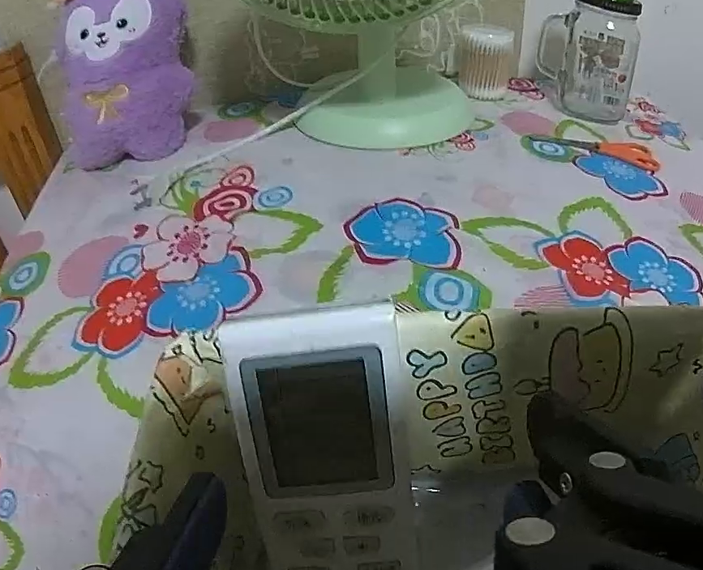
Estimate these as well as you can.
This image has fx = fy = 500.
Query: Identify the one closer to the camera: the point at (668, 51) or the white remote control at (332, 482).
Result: Should be the white remote control at (332, 482).
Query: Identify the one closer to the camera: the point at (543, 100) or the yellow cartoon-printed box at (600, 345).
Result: Should be the yellow cartoon-printed box at (600, 345).
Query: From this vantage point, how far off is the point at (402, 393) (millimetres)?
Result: The point at (402, 393) sits about 120 millimetres away.
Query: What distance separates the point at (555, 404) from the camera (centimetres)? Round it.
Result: Somewhere near 11 centimetres.
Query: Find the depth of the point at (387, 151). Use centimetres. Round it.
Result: Looks like 42 centimetres.
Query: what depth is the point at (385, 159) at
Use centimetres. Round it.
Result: That's 40 centimetres.
